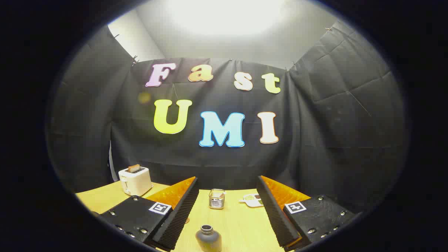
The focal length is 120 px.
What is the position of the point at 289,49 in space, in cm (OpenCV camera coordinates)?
(114.3, -159.6, 148.6)

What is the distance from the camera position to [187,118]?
0.89m

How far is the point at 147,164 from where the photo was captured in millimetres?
783

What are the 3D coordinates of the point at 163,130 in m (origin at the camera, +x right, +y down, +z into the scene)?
(-0.471, 0.037, 0.855)

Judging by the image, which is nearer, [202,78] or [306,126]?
[306,126]

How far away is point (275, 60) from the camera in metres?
1.79

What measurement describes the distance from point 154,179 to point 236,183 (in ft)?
2.11

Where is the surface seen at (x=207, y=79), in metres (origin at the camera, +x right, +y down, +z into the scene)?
(-0.151, -0.472, 0.996)

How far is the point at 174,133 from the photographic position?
33.64 inches

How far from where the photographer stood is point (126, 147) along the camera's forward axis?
803 mm

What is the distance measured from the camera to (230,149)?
2.758 feet

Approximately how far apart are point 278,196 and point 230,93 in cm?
94.7

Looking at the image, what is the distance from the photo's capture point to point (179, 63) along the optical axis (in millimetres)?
1046

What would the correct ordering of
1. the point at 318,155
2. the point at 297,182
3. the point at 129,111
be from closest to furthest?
the point at 318,155, the point at 297,182, the point at 129,111

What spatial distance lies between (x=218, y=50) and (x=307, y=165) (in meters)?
2.43

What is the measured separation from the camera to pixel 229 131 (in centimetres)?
87.0

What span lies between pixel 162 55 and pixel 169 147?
2578 millimetres

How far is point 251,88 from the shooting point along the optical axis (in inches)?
38.85

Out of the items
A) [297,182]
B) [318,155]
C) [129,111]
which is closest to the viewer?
[318,155]

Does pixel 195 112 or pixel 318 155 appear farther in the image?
pixel 195 112

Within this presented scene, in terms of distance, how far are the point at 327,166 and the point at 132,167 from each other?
46.34 inches

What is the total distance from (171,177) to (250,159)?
61.0 centimetres
